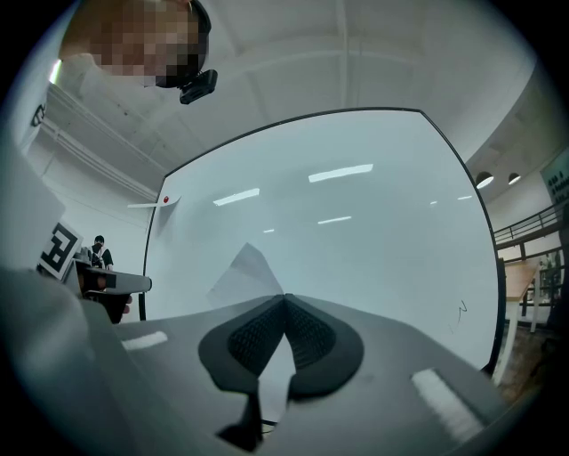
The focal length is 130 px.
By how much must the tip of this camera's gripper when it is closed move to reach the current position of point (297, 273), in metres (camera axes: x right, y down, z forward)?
(0.030, 0.035, 0.136)

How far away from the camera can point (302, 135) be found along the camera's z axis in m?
0.352

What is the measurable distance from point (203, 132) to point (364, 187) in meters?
2.940

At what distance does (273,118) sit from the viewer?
197.2cm

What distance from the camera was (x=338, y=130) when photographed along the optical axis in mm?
328

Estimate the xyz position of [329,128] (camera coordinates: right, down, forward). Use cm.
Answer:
(13.1, -29.1, 33.8)

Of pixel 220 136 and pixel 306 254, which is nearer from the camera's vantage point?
pixel 306 254

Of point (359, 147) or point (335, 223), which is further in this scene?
point (359, 147)

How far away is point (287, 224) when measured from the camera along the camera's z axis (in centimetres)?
27.9

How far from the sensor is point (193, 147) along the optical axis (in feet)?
7.282

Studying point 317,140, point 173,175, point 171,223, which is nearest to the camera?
point 317,140

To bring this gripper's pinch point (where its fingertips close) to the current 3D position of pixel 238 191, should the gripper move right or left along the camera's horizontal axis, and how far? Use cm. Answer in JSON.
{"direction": "left", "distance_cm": 11.8}

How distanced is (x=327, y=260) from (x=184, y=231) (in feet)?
1.355

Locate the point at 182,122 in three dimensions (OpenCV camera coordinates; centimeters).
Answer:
(-182.7, -185.7, 168.4)

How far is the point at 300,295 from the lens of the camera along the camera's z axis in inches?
8.99

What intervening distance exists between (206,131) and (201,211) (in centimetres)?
265.2

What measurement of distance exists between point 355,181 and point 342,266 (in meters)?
0.185

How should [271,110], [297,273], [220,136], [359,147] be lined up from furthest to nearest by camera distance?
[220,136]
[271,110]
[359,147]
[297,273]

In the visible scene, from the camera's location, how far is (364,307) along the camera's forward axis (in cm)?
19.3

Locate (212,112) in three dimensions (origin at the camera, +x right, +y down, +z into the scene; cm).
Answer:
(-122.2, -190.4, 168.1)

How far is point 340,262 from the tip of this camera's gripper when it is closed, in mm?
164

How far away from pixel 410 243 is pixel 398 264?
50 mm

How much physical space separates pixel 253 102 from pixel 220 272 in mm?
2541

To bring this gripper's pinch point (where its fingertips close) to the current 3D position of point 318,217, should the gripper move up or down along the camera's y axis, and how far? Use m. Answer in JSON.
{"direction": "up", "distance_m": 0.071}

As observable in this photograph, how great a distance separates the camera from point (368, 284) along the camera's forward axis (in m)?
0.204

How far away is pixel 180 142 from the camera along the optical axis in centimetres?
202.2

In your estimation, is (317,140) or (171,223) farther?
(171,223)
